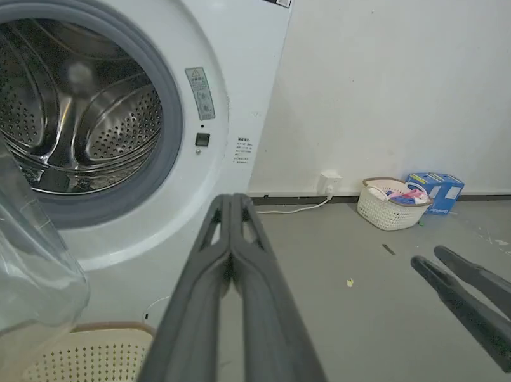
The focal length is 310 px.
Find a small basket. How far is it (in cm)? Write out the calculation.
Location: (388, 203)
Edge pixels: (361, 189), (420, 220)
Span in pixels = sqrt((420 - 361)^2 + (220 - 189)^2) = 67 px
Real span ≈ 28.1 cm
Depth = focal length * real span / span in pixels = 310 * 28.1 / 67 = 130.0 cm
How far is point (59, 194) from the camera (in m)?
0.503
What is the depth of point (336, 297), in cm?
93.1
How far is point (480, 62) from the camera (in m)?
1.248
